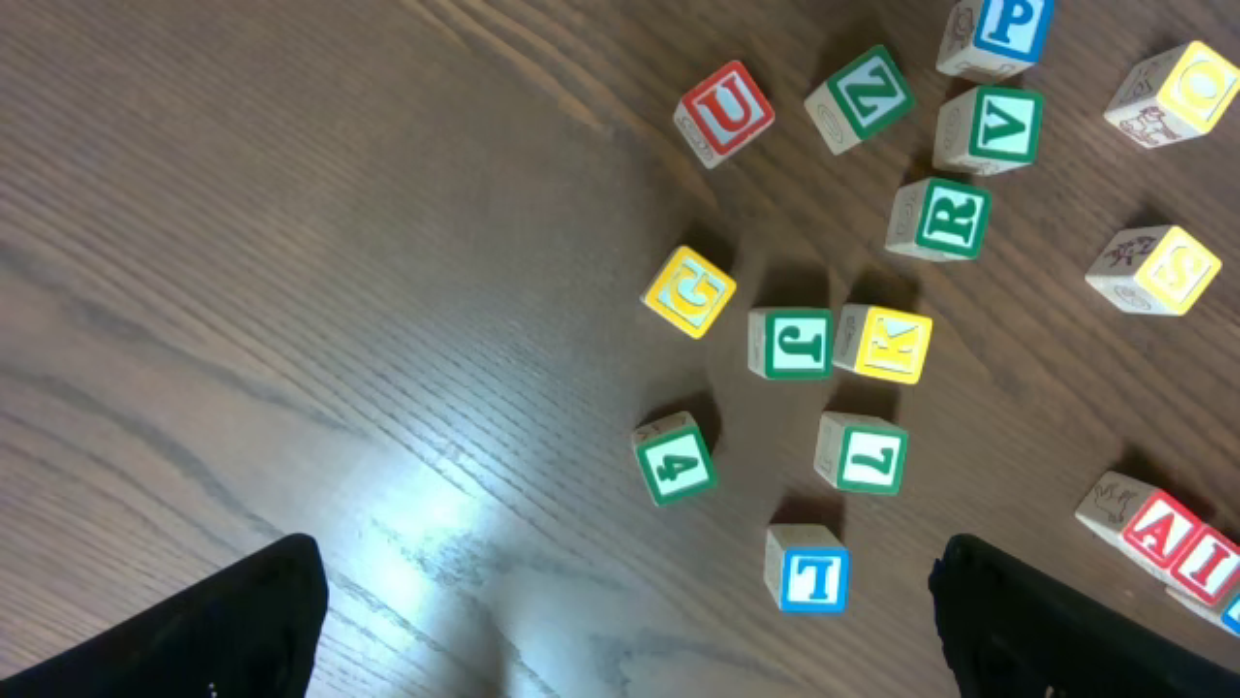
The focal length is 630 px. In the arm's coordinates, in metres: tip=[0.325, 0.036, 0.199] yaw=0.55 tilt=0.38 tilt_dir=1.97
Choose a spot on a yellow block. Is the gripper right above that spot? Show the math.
Yellow block: at (690, 289)
Where the gripper would land: (596, 387)
Offset right in the picture: about 0.039 m
Offset up in the picture: about 0.046 m
Picture right, in the arm's axes = (cos(yaw), sin(yaw)) = (cos(0.55), sin(0.55)) = (0.853, 0.523)
Picture up, in the arm's axes = (-sin(yaw), cos(yaw)) = (-0.523, 0.853)
Move = offset right * picture right + offset up * picture up = 0.039 * (0.853, 0.523) + 0.046 * (-0.523, 0.853) = (0.009, 0.060) m
New position = tip + move = (0.325, 0.036) + (0.009, 0.060) = (0.334, 0.096) m
Length of the move = sqrt(0.009^2 + 0.060^2) = 0.061 m
Lined up (within 0.02 m)? 0.061 >= 0.02, so no
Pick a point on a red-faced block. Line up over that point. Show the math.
Red-faced block: at (725, 113)
Where the gripper would land: (596, 387)
Offset right in the picture: about 0.052 m
Offset up in the picture: about 0.119 m
Picture right, in the arm's axes = (cos(yaw), sin(yaw)) = (cos(0.55), sin(0.55)) = (0.853, 0.523)
Picture up, in the arm's axes = (-sin(yaw), cos(yaw)) = (-0.523, 0.853)
Move = offset right * picture right + offset up * picture up = 0.052 * (0.853, 0.523) + 0.119 * (-0.523, 0.853) = (-0.018, 0.129) m
New position = tip + move = (0.325, 0.036) + (-0.018, 0.129) = (0.307, 0.165) m
Length of the move = sqrt((-0.018)^2 + 0.129^2) = 0.130 m
Lined up before the move (within 0.02 m)? 0.130 >= 0.02, so no
